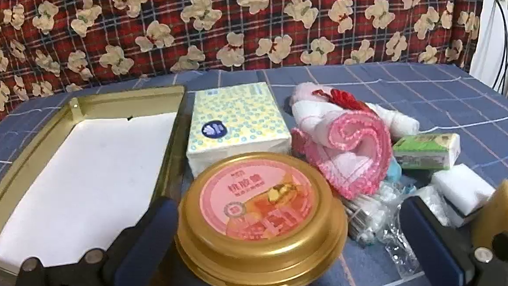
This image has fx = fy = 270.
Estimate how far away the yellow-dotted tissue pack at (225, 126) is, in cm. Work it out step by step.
Real size ≈ 9.3 cm
Edge pixels: (188, 136), (281, 112)
Size in pixels = √((281 − 188)² + (136 − 112)²) = 96 px
Distance from the camera = focal length × real size ÷ size in pixels = 270 × 9.3 ÷ 96 = 26.2 cm
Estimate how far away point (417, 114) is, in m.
0.385
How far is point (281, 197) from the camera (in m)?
0.167
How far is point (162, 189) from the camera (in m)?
0.180
